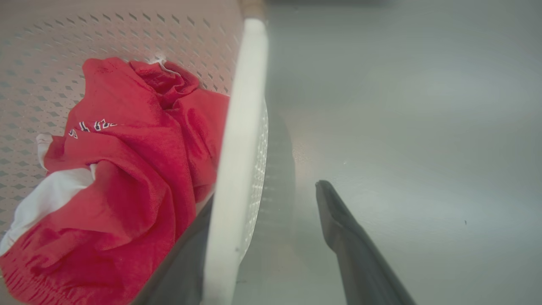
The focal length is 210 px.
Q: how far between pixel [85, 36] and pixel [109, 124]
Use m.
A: Approx. 0.072 m
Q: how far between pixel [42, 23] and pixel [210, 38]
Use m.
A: Approx. 0.121 m
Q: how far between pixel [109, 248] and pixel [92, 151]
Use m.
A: Approx. 0.067 m
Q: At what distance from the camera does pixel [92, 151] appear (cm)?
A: Approx. 14.1 cm
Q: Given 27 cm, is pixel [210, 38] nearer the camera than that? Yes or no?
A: Yes
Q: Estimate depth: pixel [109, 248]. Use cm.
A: Approx. 13.1 cm
